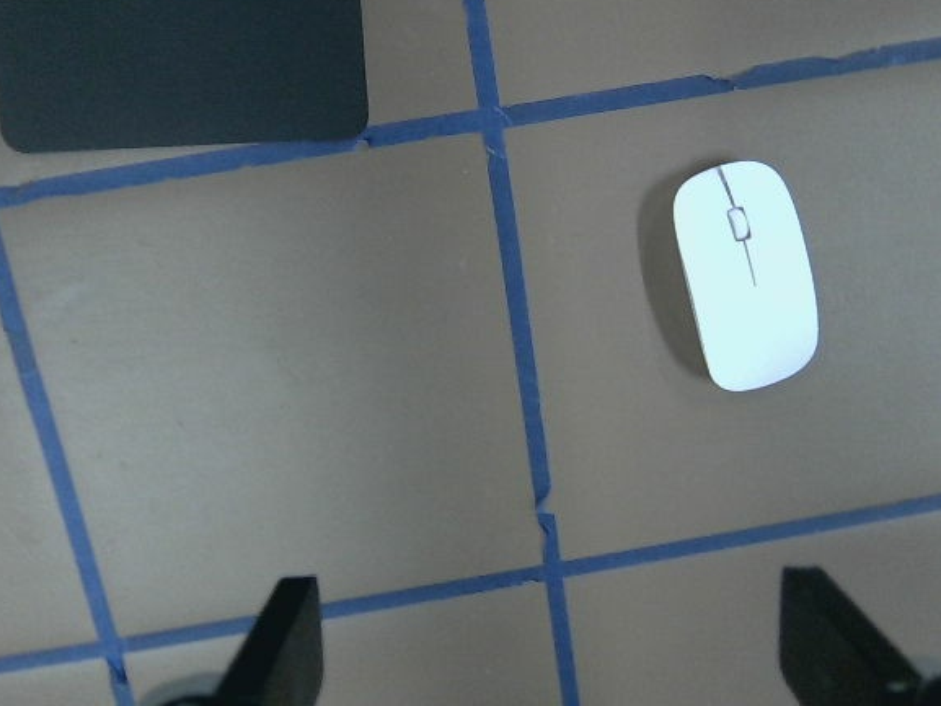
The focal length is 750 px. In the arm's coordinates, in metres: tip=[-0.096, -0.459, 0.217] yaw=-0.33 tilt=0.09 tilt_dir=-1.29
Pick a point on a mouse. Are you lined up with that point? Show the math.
Mouse: pixel (737, 225)
Spot straight below the gripper: (491, 357)
Offset right in the image ≈ 0.115 m
Offset up in the image ≈ 0.065 m
Image right, in the arm's axes = (cos(yaw), sin(yaw)) = (cos(-0.33), sin(-0.33)) = (0.946, -0.324)
Image up, in the arm's axes = (-sin(yaw), cos(yaw)) = (0.324, 0.946)
Move = offset right × image right + offset up × image up = 0.115 × (0.946, -0.324) + 0.065 × (0.324, 0.946) = (0.130, 0.024) m
Target = tip + move = (-0.096, -0.459) + (0.130, 0.024) = (0.034, -0.435) m
Distance to move = √(0.130² + 0.024²) = 0.132 m
Lined up (within 0.02 m)? 0.132 ≥ 0.02, so no
